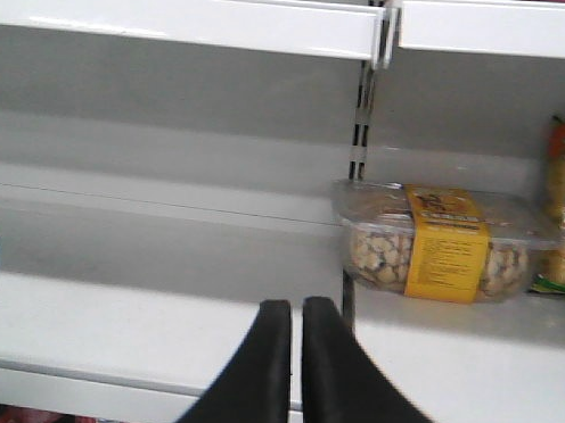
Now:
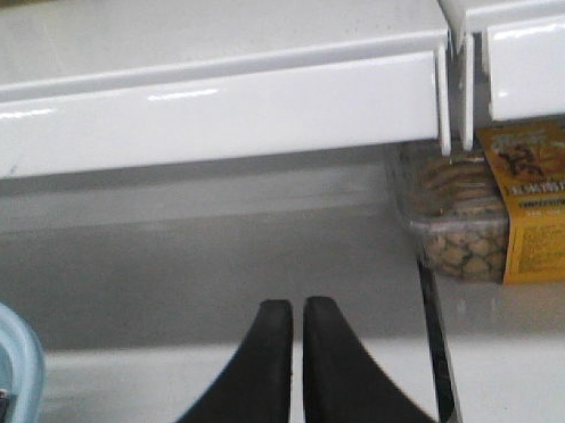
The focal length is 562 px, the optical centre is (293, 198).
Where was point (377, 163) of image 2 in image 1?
[327, 198]
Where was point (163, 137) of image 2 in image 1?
[216, 31]
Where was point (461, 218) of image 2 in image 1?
[381, 224]
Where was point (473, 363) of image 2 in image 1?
[370, 334]
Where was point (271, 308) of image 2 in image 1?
on the gripper
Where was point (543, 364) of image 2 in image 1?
[422, 342]
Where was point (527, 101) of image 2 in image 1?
[417, 43]
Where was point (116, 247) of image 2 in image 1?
[93, 223]
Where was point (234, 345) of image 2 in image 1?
[182, 295]
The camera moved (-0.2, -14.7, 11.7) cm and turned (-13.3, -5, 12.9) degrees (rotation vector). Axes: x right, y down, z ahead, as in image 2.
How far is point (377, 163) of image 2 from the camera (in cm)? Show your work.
Match in image 1: (327, 198)
Lens distortion: small
Corrected for the turn = (327, 198) rotated by (13.3, 5, -12.9) degrees = (362, 52)
Parallax in y = 52 − 163 = -111 px
Pixels from centre = 52 − 198 = -146 px
Depth = (focal length × move down − pixels from centre × move ahead) / parallax = (562 × (-14.7) − (-146) × 11.7) / (-111) = (-8261.4 − (-1708.2)) / (-111) = -6553.2 / (-111) = 59.0 cm
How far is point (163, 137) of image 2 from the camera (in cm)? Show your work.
Match in image 1: (216, 31)
Lens distortion: small
Corrected for the turn = (216, 31) rotated by (13.3, 5, -12.9) degrees = (206, -102)
Parallax in y = -102 − 137 = -239 px
Pixels from centre = -102 − 198 = -300 px
Depth = (focal length × move down − pixels from centre × move ahead) / parallax = (562 × (-14.7) − (-300) × 11.7) / (-239) = (-8261.4 − (-3510)) / (-239) = -4751.4 / (-239) = 19.9 cm
